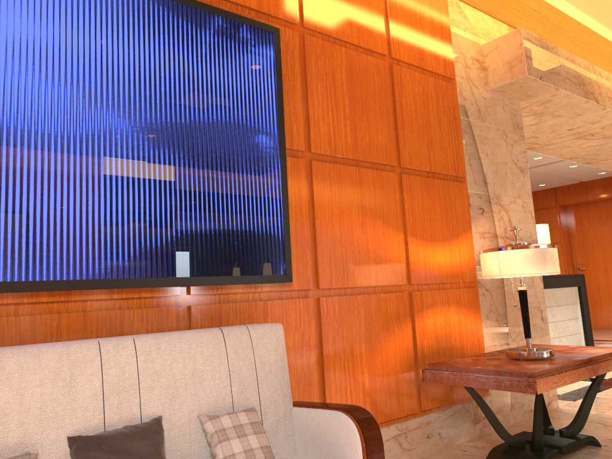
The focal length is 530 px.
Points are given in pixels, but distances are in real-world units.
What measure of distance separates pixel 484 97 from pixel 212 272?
3093 millimetres

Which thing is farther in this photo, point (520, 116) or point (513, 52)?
point (520, 116)

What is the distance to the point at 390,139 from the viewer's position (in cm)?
360

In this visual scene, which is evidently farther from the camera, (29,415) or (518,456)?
(518,456)

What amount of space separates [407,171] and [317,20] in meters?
1.18

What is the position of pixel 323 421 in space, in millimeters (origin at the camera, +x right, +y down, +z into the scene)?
(74, 894, 2220)

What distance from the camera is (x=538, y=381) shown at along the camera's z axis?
2667 mm

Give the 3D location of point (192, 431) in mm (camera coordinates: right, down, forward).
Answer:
(-443, 867, 2060)

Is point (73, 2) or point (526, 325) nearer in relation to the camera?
point (73, 2)

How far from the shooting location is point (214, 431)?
202 centimetres

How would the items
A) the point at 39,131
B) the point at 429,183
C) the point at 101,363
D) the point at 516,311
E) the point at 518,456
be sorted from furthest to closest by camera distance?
the point at 516,311 > the point at 429,183 > the point at 518,456 > the point at 39,131 > the point at 101,363

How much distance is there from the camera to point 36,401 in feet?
5.82

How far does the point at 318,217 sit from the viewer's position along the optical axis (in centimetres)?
308

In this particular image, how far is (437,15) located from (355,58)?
1138mm

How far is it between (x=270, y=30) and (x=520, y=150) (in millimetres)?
2833

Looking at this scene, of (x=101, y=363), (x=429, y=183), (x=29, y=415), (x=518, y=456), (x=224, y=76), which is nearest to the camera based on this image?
(x=29, y=415)

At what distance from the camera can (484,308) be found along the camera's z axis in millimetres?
4052

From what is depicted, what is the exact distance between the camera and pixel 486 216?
4277 mm

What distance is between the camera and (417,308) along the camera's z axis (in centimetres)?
350

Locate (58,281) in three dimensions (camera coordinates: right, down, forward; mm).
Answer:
(-978, 288, 2095)

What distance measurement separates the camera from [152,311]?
7.78ft

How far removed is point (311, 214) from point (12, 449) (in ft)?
6.07

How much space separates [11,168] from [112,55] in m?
0.69
